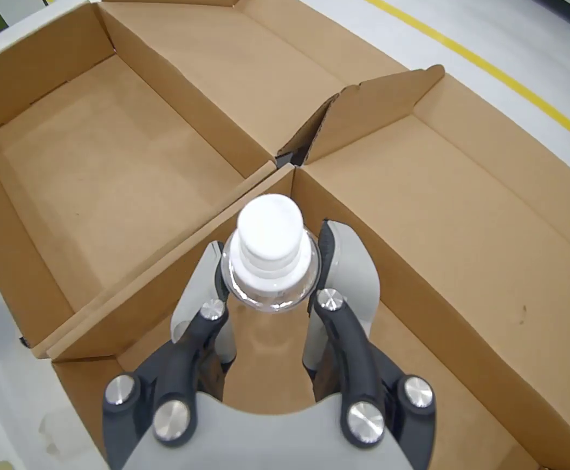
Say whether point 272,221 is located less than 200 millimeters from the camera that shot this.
Yes.
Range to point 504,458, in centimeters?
18.8 centimeters.
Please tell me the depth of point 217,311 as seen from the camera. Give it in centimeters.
Roughly 8.5 centimeters from the viewpoint.
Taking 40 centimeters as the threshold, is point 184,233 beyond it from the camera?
No.
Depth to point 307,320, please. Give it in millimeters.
I'd estimate 225 millimeters.
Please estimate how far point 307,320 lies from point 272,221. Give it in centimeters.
Roughly 16.3 centimeters in a straight line.
